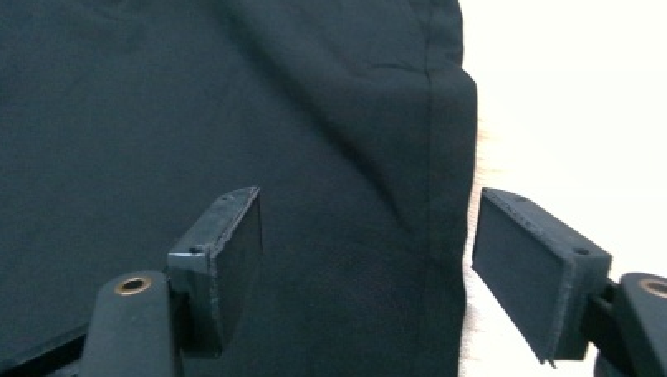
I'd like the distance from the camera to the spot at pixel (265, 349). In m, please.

The distance between the lens and the spot at pixel (265, 349) is 0.133 metres.

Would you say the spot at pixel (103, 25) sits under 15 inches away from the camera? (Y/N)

Y

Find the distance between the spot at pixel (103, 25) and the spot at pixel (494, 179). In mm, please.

The distance from the spot at pixel (103, 25) to the spot at pixel (494, 179) is 230 millimetres.

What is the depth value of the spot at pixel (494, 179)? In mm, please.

Relative to the camera, the spot at pixel (494, 179) sits at a depth of 146 millimetres.

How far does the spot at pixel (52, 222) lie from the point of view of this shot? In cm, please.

The spot at pixel (52, 222) sits 16.1 centimetres from the camera.

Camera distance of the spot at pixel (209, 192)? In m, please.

The distance between the lens and the spot at pixel (209, 192) is 0.158 metres.

